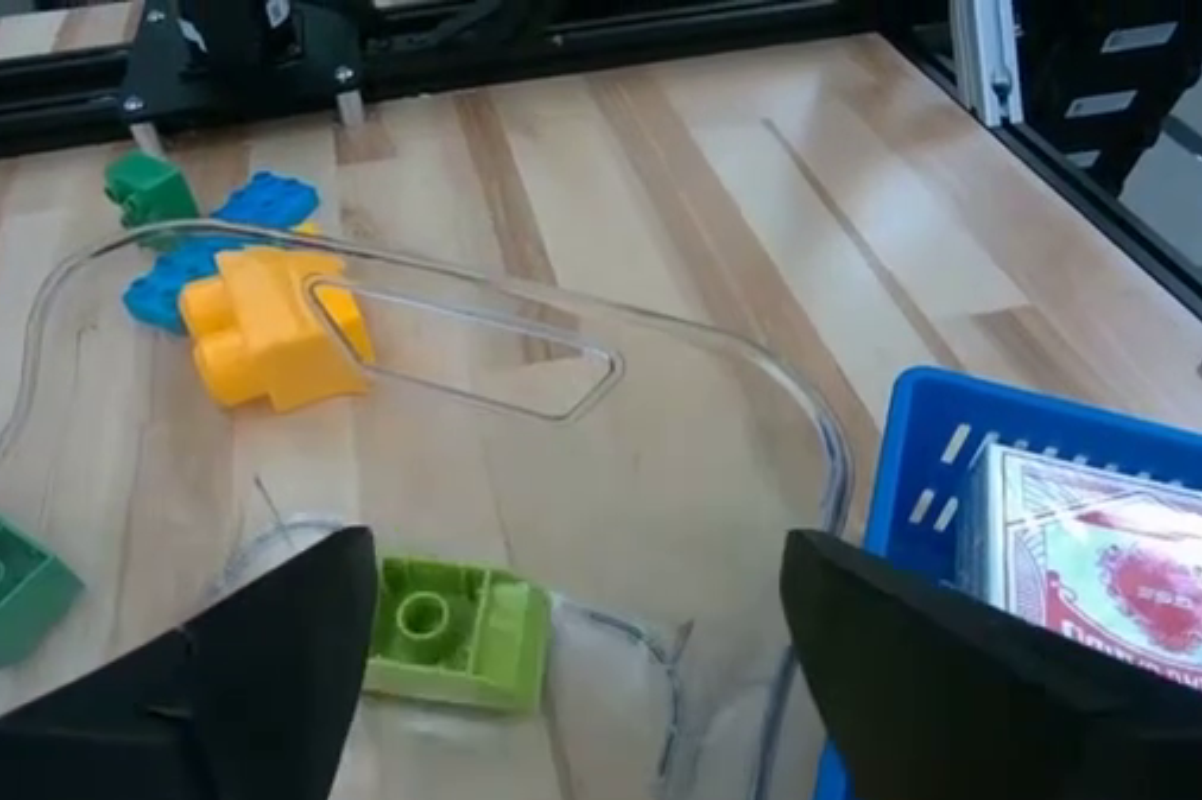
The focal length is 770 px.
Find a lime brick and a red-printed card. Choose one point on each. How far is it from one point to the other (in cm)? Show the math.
Lime brick: at (457, 635), depth ≈ 19.8 cm
Red-printed card: at (1117, 559), depth ≈ 16.5 cm
Difference in the image plane ≈ 14.7 cm
Depth difference = 19.8 - 16.5 = 3.3 cm
Distance = √(difference in the image plane² + depth difference²) = √(14.7² + 3.3²) = 15.1 cm
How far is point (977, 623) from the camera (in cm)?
7.5
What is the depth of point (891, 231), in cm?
33.0
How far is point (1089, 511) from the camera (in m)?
0.17
